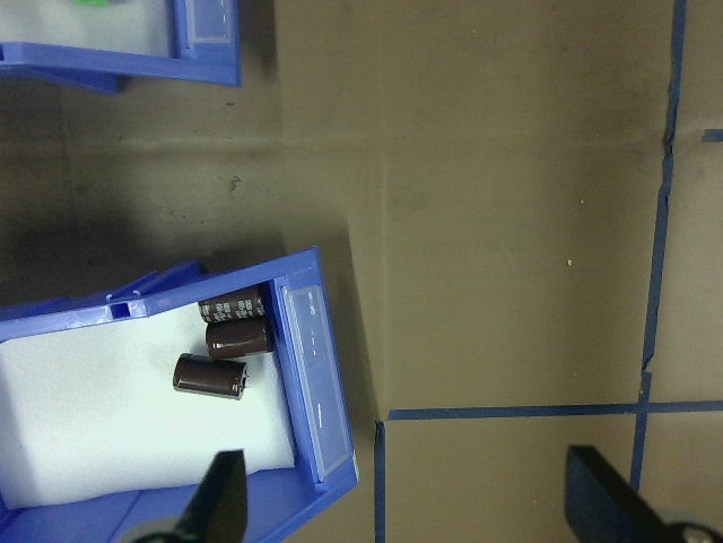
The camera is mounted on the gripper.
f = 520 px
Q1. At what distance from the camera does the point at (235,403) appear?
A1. I'd estimate 433 mm.

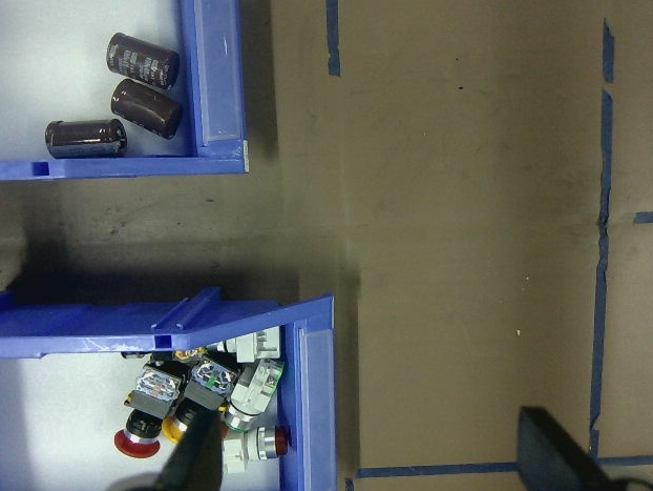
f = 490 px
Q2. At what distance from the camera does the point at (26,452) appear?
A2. I'd estimate 438 mm.

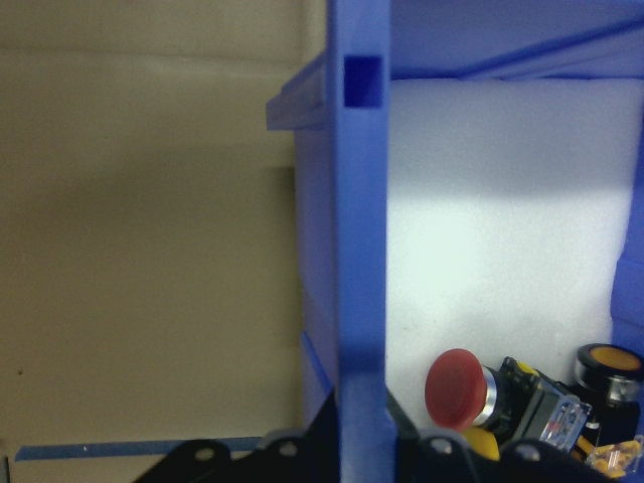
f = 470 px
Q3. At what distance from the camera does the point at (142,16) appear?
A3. I'd estimate 263 mm.

